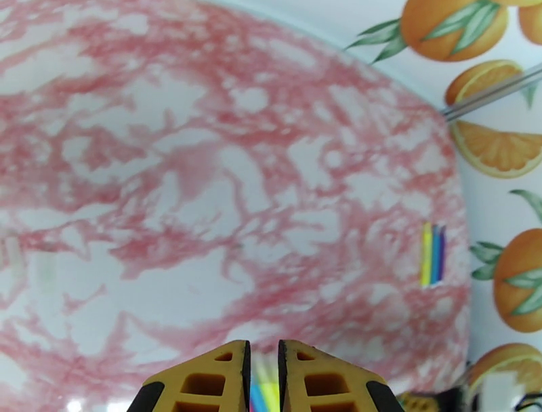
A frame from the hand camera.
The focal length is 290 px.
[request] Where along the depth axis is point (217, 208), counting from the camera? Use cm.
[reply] 29 centimetres
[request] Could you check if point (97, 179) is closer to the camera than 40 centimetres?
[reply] yes
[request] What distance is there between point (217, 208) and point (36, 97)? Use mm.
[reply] 238 millimetres
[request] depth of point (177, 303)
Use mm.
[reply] 247 millimetres
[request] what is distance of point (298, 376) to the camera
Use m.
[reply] 0.07 metres
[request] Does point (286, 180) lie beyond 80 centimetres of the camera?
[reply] no
